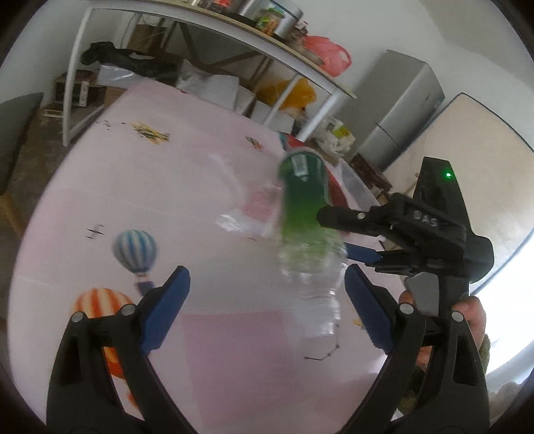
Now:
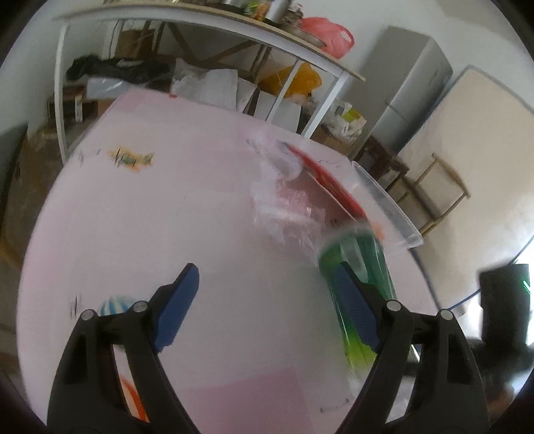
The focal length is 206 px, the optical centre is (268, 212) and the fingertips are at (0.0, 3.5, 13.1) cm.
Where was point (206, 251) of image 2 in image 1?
[209, 220]
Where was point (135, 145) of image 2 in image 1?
[153, 124]
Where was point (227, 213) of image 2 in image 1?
[231, 191]
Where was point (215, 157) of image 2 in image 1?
[221, 146]
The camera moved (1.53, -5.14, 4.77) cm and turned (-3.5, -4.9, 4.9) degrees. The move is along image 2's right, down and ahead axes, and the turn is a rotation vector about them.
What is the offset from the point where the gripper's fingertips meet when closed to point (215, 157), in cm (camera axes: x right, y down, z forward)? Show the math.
In image 1: (221, 146)
Lens distortion: too large to triangulate
Estimated depth: about 30.1 cm
Right of the camera: about -8.1 cm
Down from the camera: about -8.5 cm
From the fingertips = (right, down, depth) - fingertips = (-8.1, -8.5, 30.1) - (0.0, 3.5, 13.1) = (-8.1, -12.0, 17.0) cm
Between the fingers? no
